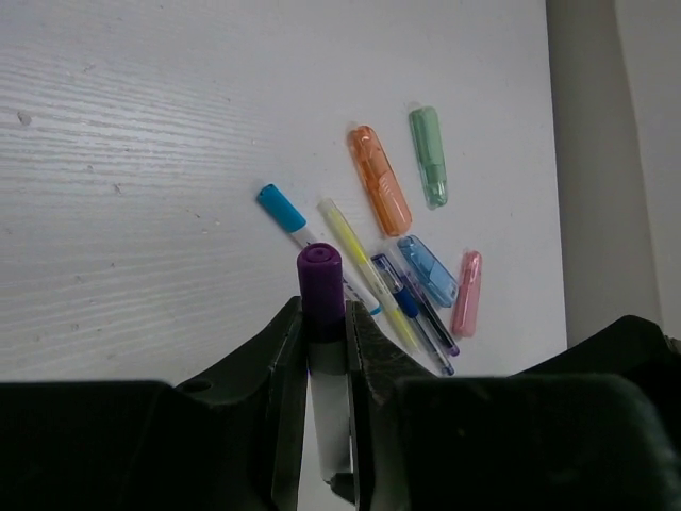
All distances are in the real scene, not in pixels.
[request] For the log: distance between the spot at pixel 321,26 and the spot at pixel 391,77?
[reply] 76 millimetres
[request] How much distance separates the camera from the spot at pixel 391,77?
[reply] 330 millimetres
[request] camera to the spot at pixel 29,113 distance pls
[reply] 162 millimetres
[request] What is the distance between the camera and the spot at pixel 350,119?
[reply] 295 millimetres
[request] What distance is the spot at pixel 47,82 from the camera at?
[reply] 166 millimetres
[request] Report the depth value at the spot at pixel 59,364.
[reply] 167 millimetres
[request] Depth check: is the spot at pixel 321,26 in front of the spot at pixel 189,135 from the camera's point of view?
[reply] no
